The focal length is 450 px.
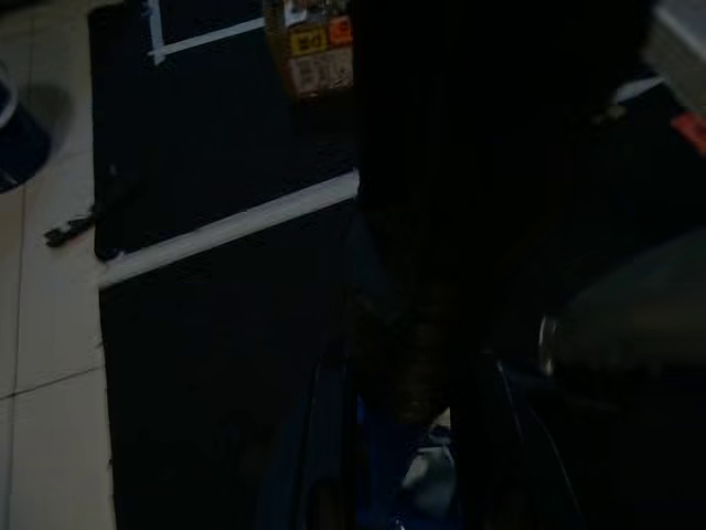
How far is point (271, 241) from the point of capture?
0.892 metres

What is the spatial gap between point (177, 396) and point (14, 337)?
37.7 cm

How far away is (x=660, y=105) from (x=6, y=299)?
1427mm

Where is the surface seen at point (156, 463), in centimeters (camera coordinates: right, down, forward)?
(-33.0, 32.8, 73.1)

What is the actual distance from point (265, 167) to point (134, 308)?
0.394 metres

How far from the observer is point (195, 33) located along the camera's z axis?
1.222 meters

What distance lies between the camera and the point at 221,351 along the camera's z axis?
2.625 ft

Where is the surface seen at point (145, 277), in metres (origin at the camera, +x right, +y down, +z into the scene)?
(-0.421, 0.029, 0.885)

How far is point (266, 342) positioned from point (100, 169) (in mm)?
608

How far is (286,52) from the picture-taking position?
37.53 inches

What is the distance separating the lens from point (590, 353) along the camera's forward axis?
1.353 ft

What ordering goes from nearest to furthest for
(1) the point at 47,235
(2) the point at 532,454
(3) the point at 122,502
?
1. (2) the point at 532,454
2. (3) the point at 122,502
3. (1) the point at 47,235

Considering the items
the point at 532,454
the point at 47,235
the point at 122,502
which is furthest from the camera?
the point at 47,235

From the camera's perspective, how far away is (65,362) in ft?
2.722

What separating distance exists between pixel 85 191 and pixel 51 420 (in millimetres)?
498

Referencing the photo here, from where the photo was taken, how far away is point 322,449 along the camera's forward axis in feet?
0.252

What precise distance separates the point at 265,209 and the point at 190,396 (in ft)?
1.278

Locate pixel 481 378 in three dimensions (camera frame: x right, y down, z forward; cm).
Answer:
(2.4, 2.3, 8.8)

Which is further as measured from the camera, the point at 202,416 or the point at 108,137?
the point at 108,137

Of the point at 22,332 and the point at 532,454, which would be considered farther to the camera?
the point at 22,332

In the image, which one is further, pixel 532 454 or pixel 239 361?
pixel 239 361

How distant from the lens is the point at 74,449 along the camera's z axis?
757mm

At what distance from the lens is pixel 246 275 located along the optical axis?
2.830 feet
